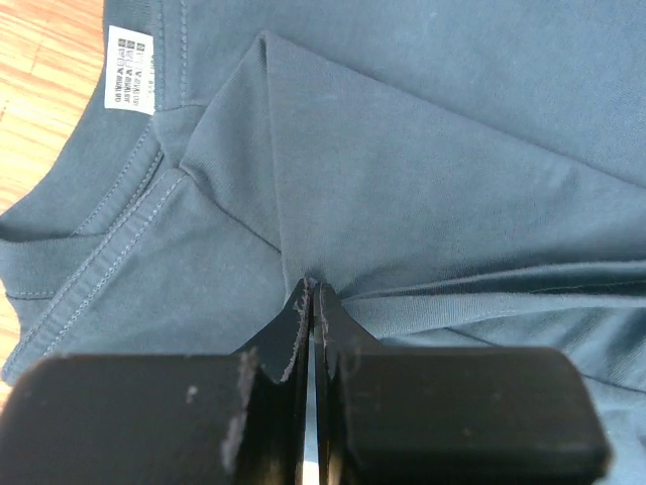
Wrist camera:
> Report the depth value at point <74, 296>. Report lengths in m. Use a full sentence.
In camera coordinates, point <74, 296> has a depth of 0.138 m.
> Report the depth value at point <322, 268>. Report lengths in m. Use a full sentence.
The depth of point <322, 268> is 0.147 m.
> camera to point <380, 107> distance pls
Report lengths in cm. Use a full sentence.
From the lens, point <380, 107> is about 13.9 cm away.
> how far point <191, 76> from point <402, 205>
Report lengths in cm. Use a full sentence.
The distance separating point <191, 76> and point <402, 205> is roughly 8.5 cm.
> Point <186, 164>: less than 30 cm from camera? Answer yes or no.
Yes.
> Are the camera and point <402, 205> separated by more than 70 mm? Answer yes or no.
Yes.
